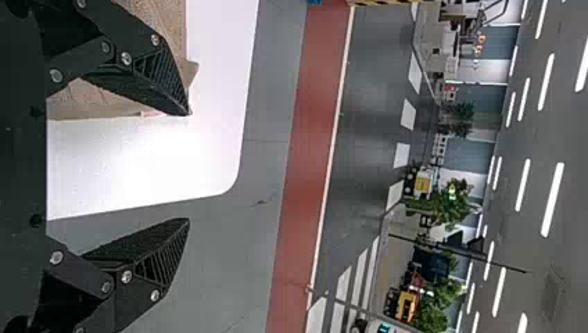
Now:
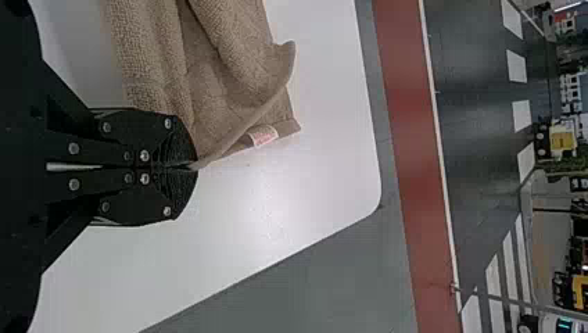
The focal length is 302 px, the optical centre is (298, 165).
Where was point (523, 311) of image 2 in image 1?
[359, 315]
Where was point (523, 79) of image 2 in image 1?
[410, 127]
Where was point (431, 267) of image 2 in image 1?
[294, 266]
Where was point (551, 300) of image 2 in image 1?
[381, 309]
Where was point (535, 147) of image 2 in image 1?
[404, 185]
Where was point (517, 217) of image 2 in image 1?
[376, 238]
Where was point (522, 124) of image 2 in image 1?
[400, 163]
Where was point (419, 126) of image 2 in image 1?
[317, 140]
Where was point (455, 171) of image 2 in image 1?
[337, 187]
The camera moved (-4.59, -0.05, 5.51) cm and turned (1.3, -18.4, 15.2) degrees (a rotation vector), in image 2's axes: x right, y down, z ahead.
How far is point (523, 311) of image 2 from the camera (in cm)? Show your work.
In image 1: (359, 315)
Lens distortion: small
With the camera's turn undone = (359, 315) rotated by (-1.3, 18.4, -15.2) degrees = (519, 309)
Disparity in x = 519 - 523 = -4 px, too small to triangulate
Estimated depth ~ 491.2 cm
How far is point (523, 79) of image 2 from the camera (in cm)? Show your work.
In image 1: (410, 127)
Lens distortion: small
With the camera's turn undone = (410, 127) rotated by (-1.3, 18.4, -15.2) degrees = (521, 80)
Disparity in x = 521 - 523 = -2 px, too small to triangulate
Estimated depth ~ 641.9 cm
